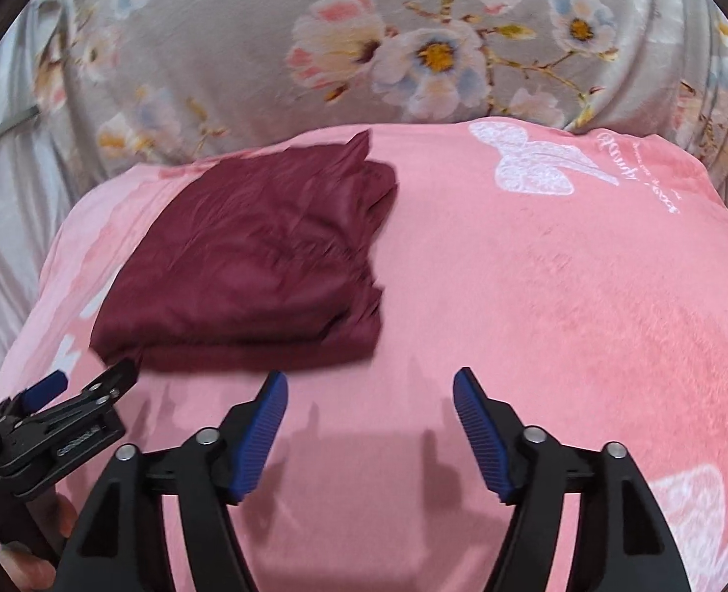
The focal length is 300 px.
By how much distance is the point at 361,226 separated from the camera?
220 mm

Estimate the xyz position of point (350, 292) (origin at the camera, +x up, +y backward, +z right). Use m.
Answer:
(0.002, -0.163, -0.007)

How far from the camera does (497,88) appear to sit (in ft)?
1.443

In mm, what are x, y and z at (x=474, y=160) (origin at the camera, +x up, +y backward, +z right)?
(193, -385, 157)

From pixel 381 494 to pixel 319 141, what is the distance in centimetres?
53.5

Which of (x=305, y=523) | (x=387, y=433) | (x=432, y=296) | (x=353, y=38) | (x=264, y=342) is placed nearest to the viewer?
(x=305, y=523)

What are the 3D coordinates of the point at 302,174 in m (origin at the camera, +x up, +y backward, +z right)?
(0.100, -0.235, -0.051)

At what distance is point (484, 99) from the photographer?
1.525 ft

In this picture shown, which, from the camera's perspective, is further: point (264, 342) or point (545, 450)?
point (264, 342)

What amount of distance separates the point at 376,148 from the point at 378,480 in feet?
1.470

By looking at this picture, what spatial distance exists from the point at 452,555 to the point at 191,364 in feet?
0.705

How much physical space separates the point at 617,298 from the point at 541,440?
0.632 feet

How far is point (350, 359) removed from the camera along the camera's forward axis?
0.623 ft

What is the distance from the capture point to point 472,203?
31.0 centimetres

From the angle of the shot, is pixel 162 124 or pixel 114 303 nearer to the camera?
pixel 114 303

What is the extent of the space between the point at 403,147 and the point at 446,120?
0.570 ft

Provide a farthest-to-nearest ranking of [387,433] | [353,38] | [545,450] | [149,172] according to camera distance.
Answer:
[149,172]
[353,38]
[387,433]
[545,450]

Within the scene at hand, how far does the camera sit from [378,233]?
0.967 ft

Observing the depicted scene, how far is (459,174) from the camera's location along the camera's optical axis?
0.357m

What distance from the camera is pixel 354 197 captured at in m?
0.216

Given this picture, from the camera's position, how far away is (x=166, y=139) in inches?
20.54

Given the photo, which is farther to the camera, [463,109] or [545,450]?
[463,109]

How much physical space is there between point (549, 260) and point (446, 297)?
104 mm
